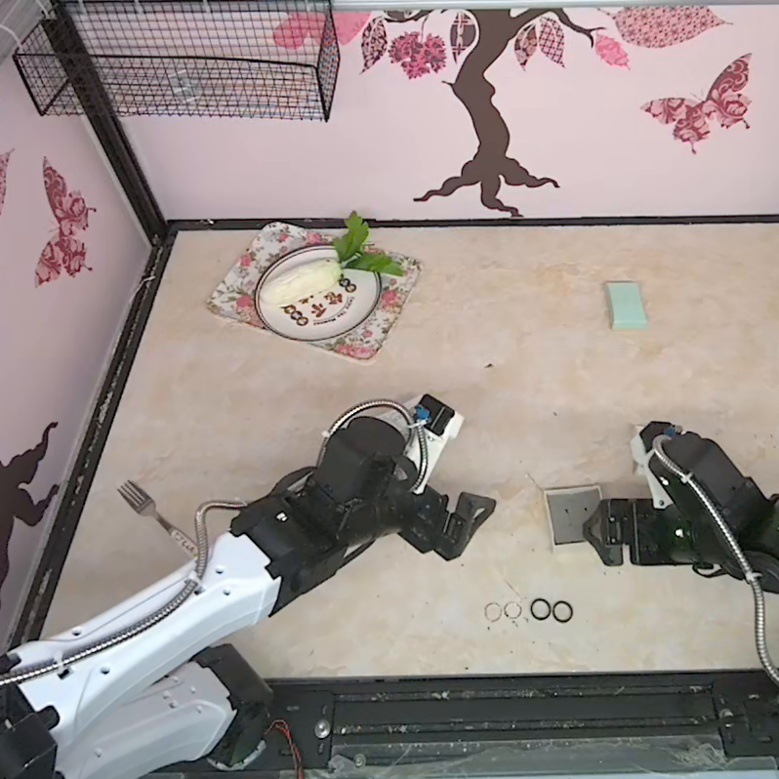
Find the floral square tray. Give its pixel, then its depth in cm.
(292, 281), 108.2 cm
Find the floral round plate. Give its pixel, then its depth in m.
(307, 294), 1.097 m
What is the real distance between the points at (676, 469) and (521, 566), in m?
0.314
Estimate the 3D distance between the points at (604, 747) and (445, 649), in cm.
19.3
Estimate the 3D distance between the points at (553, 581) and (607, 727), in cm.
15.8
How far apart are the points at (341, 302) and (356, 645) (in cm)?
49.7
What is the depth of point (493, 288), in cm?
114.9
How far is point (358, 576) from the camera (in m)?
0.858
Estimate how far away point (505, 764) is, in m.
0.736
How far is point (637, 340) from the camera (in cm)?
107.7
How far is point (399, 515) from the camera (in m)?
0.691
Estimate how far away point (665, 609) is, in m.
0.836
